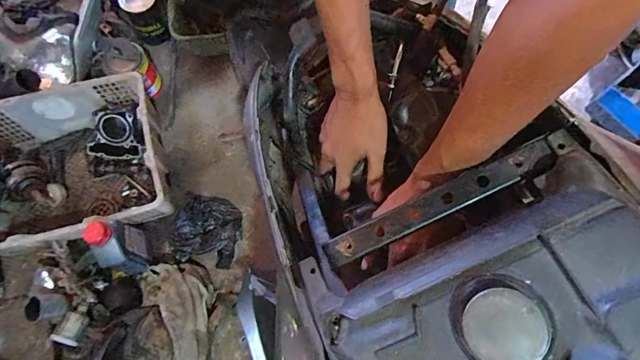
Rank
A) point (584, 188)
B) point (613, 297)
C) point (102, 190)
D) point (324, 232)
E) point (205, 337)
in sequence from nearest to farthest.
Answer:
1. point (613, 297)
2. point (584, 188)
3. point (324, 232)
4. point (205, 337)
5. point (102, 190)

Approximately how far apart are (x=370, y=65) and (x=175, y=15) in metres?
0.82

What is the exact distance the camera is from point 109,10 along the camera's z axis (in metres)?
1.08

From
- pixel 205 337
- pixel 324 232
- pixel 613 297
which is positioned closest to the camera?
pixel 613 297

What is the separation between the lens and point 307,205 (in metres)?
0.53

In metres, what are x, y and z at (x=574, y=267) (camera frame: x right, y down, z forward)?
(0.188, 0.065, 0.283)

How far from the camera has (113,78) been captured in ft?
3.10

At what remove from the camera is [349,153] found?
1.599 feet

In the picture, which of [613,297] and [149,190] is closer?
[613,297]

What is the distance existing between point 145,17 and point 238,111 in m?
0.35

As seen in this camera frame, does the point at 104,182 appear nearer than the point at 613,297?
No

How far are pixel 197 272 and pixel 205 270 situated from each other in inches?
0.84

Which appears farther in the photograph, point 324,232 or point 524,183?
point 324,232

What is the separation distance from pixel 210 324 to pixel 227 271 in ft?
0.42

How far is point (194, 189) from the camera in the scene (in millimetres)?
1001

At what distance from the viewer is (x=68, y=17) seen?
0.90 m

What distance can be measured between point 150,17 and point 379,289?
1.05m

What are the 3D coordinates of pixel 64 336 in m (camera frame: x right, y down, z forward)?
(-0.552, 0.339, 0.812)

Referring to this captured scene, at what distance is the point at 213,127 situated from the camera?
108.4 centimetres

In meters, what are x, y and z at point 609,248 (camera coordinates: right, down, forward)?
(0.213, 0.050, 0.282)

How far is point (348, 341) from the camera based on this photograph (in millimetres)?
320

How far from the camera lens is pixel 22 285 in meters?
0.95

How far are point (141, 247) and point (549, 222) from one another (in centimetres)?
90.2
